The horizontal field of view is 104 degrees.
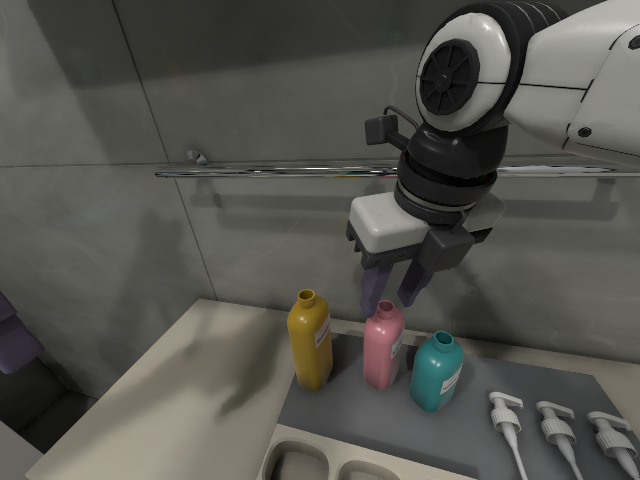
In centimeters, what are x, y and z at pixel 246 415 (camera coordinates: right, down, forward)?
(-10.9, 26.1, 37.0)

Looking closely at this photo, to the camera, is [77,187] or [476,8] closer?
[476,8]

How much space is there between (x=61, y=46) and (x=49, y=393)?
1.614 m

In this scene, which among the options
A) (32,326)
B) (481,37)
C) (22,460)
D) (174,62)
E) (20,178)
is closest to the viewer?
(481,37)

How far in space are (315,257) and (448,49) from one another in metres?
0.370

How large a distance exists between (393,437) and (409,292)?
19.2cm

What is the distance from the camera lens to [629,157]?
0.319ft

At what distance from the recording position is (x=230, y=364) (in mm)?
447

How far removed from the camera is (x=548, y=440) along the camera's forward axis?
0.307m

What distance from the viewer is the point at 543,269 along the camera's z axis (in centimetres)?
36.7

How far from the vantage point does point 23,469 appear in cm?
82.8

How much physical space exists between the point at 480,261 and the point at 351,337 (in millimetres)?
257

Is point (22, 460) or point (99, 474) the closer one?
point (99, 474)

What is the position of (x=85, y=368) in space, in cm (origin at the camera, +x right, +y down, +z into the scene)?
(-100.8, 55.3, 106.9)

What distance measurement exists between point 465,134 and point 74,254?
3.026ft

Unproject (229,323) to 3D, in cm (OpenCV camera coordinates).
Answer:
(-19.4, 17.9, 53.4)

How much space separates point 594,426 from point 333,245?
1.383 feet

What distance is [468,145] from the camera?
0.497 ft

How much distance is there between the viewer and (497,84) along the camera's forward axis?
11.9 centimetres

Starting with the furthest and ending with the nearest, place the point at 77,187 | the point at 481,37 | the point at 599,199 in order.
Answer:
1. the point at 77,187
2. the point at 599,199
3. the point at 481,37

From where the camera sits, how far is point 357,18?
0.942ft

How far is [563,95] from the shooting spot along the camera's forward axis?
104 millimetres

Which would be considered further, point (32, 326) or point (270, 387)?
point (32, 326)
